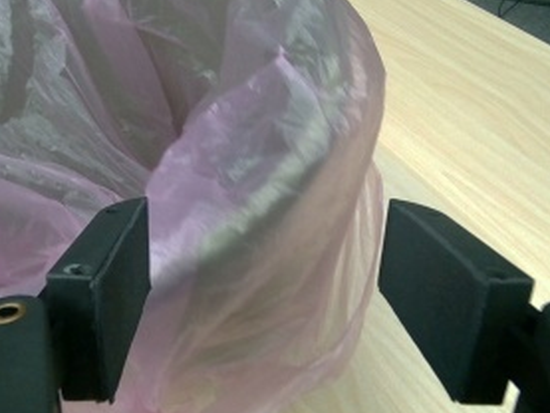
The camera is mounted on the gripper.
I'm trying to tell which is farther from the camera, point (330,114) or point (481,225).
(1) point (481,225) (2) point (330,114)
(1)
Is point (80,40) less than 40 cm out from the lens?
(1) Yes (2) No
(1)
Looking at this photo, is point (473,304) or point (376,157) farther from where the picture was taken?
(1) point (376,157) (2) point (473,304)
(1)
How far does the camera sit from point (376,412)?
(1) 56.6 cm (2) 27.5 cm
(2)
Looking at this photo, what's the depth of point (465,284)?
(1) 7.7 cm (2) 17.3 cm (3) 5.1 cm (4) 11.5 cm
(1)
what's the real distance point (330,114) to point (376,157)
(1) 24.5 cm (2) 17.2 cm (3) 35.0 cm (4) 12.0 cm
(1)
